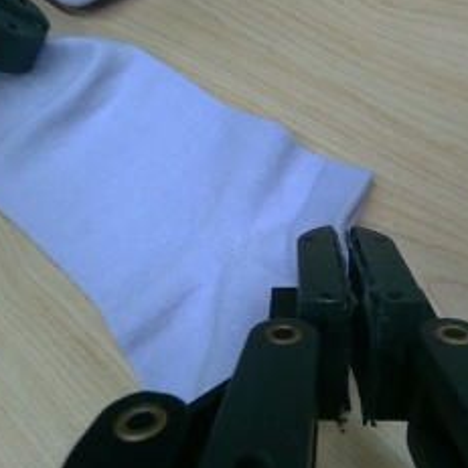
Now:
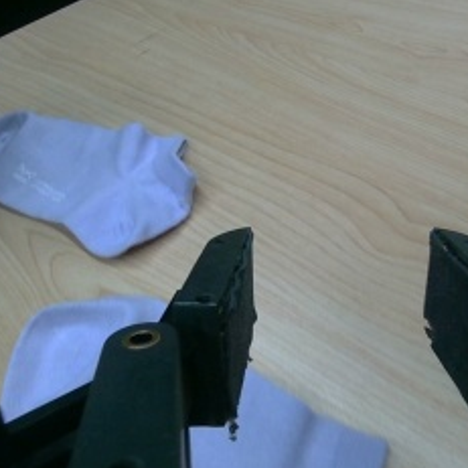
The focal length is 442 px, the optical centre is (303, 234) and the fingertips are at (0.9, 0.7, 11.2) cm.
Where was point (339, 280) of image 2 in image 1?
[334, 31]
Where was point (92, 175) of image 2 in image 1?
out of view
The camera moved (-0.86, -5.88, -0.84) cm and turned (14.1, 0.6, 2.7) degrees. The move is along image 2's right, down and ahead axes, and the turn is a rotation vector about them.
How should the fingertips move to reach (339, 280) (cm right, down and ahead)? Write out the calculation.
Match in image 1: (334, 31)
Lens distortion: small
Without the rotation = (334, 31) rotated by (-14.1, -0.6, -2.7) degrees = (321, 151)
Disparity in y = 151 − 280 = -129 px
Pixels from centre = 151 − 234 = -83 px
Depth = (focal length × move down − pixels from centre × move ahead) / disparity = (442 × (-5.88) − (-83) × (-0.84)) / (-129) = (-2598.96 − 69.72) / (-129) = -2668.68 / (-129) = 20.7 cm
Right of the camera = (x − centre x) × depth / focal length = (339 − 303) × 20.7 / 442 = 1.7 cm
Down from the camera = (y − centre y) × depth / focal length = (280 − 234) × 20.7 / 442 = 2.2 cm
From the fingertips = (right, down, depth) − fingertips = (1.7, 2.2, 20.7) − (0.9, 0.7, 11.2) = (0.8, 1.5, 9.5) cm
If I closed now, would that point be between the fingertips? no
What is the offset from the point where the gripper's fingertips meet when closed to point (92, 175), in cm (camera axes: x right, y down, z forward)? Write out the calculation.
Match in image 1: out of view, so can't triangulate
Depth by eye ≈ 26.5 cm
Right of the camera = (x − centre x) × depth / focal length = (92 − 303) × 26.5 / 442 = -12.7 cm
Down from the camera = (y − centre y) × depth / focal length = (175 − 234) × 26.5 / 442 = -3.5 cm
From the fingertips = (right, down, depth) − fingertips = (-12.7, -3.5, 26.5) − (0.9, 0.7, 11.2) = (-13.6, -4.2, 15.3) cm
If I closed now, would that point be between the fingertips? no
